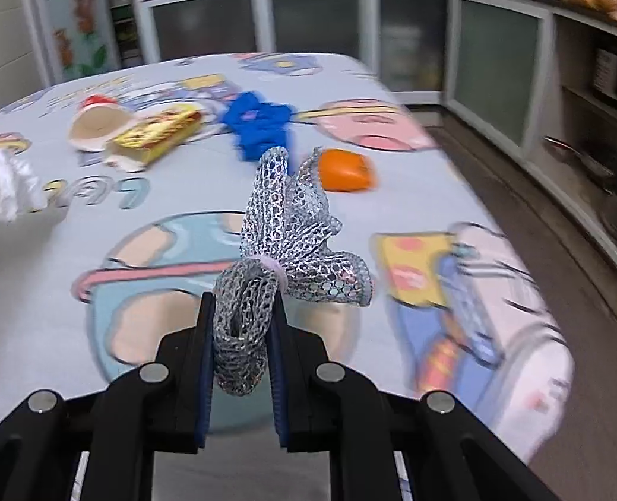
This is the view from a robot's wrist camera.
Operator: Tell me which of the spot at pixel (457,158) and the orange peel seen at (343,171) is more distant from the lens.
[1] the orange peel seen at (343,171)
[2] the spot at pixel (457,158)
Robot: 2
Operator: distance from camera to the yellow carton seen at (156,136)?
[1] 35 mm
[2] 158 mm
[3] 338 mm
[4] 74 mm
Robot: 3
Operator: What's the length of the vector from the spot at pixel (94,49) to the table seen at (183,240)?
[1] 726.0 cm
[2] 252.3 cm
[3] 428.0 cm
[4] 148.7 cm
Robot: 2
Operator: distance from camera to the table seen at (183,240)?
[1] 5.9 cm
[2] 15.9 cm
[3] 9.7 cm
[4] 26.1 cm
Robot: 4
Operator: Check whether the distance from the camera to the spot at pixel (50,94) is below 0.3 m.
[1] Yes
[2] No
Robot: 2
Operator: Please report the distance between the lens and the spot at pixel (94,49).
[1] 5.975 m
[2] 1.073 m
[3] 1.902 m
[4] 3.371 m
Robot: 3
